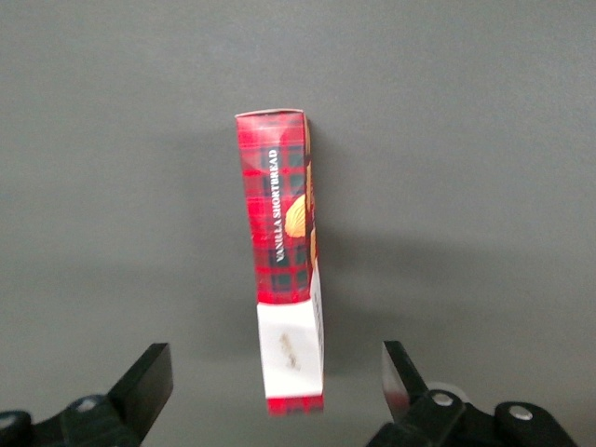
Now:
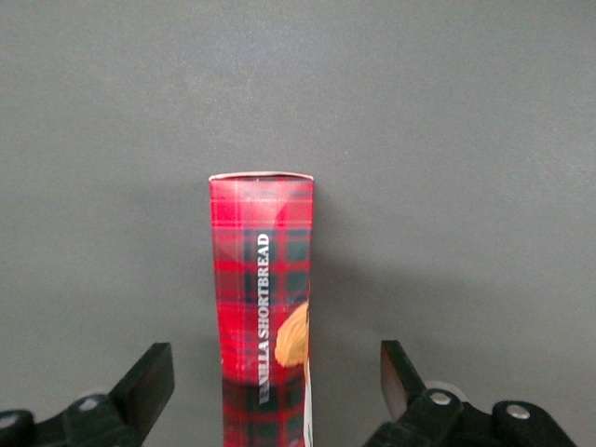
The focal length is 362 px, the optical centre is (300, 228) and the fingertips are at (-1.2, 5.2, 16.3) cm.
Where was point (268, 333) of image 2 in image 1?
[280, 215]
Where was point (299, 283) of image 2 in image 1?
[298, 181]
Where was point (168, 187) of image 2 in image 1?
[202, 134]
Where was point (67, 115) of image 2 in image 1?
[122, 84]
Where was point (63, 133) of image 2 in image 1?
[120, 99]
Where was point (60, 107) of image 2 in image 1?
[116, 79]
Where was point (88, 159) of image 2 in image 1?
[140, 118]
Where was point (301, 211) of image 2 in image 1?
[296, 134]
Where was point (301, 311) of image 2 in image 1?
[300, 200]
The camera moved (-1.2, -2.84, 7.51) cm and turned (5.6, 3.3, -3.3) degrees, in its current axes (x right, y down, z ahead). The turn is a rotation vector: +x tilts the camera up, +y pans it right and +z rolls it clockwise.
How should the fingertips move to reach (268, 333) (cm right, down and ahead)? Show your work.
Same point in image 1: (280, 215)
Lens distortion: small
Corrected for the turn = (280, 215) rotated by (-5.6, -3.3, 3.3) degrees = (259, 249)
Disparity in y = 249 - 333 = -84 px
Pixels from centre = 249 - 228 = 21 px
Depth = (focal length * move down - pixels from centre * move ahead) / disparity = (362 * (-2.84) - 21 * 7.51) / (-84) = (-1028.08 - 157.71) / (-84) = -1185.79 / (-84) = 14.1 cm
Right of the camera = (x - centre x) * depth / focal length = (268 - 300) * 14.1 / 362 = -1.2 cm
Down from the camera = (y - centre y) * depth / focal length = (333 - 228) * 14.1 / 362 = 4.1 cm
From the fingertips = (right, down, depth) - fingertips = (-1.2, 4.1, 14.1) - (-1.2, 5.2, 16.3) = (0.0, -1.1, -2.2) cm
Between the fingers? maybe
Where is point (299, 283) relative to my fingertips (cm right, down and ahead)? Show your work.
Same point in image 1: (298, 181)
Lens distortion: small
Corrected for the turn = (298, 181) rotated by (-5.6, -3.3, 3.3) degrees = (279, 216)
Disparity in y = 216 - 283 = -67 px
Pixels from centre = 216 - 228 = -12 px
Depth = (focal length * move down - pixels from centre * move ahead) / disparity = (362 * (-2.84) - (-12) * 7.51) / (-67) = (-1028.08 - (-90.12)) / (-67) = -937.96 / (-67) = 14.0 cm
Right of the camera = (x - centre x) * depth / focal length = (299 - 300) * 14.0 / 362 = 0.0 cm
Down from the camera = (y - centre y) * depth / focal length = (283 - 228) * 14.0 / 362 = 2.1 cm
From the fingertips = (right, down, depth) - fingertips = (0.0, 2.1, 14.0) - (-1.2, 5.2, 16.3) = (1.2, -3.1, -2.3) cm
Between the fingers? no
